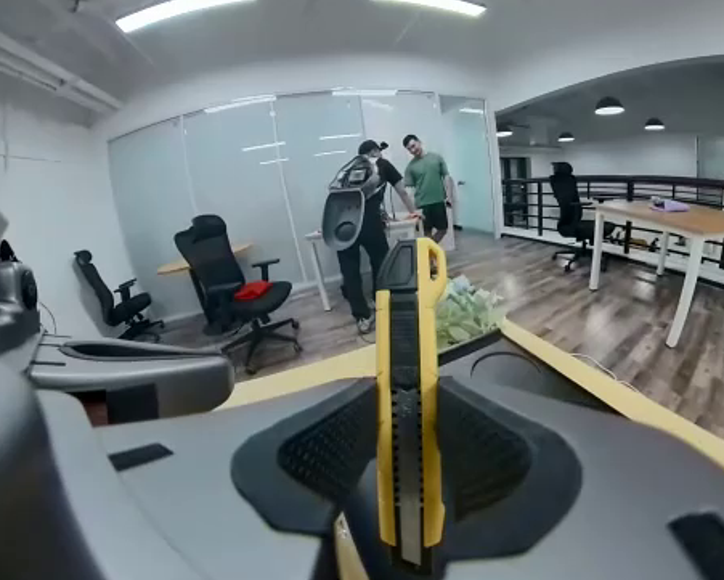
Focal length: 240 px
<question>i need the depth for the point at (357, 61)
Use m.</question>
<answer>2.434m</answer>
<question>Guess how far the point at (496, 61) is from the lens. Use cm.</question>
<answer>245.0cm</answer>
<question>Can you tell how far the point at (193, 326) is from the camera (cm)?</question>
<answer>271.5cm</answer>
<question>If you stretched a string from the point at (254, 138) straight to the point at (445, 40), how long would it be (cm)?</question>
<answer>315.6cm</answer>
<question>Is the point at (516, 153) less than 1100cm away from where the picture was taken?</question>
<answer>yes</answer>
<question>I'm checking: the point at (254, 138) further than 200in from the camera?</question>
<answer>no</answer>
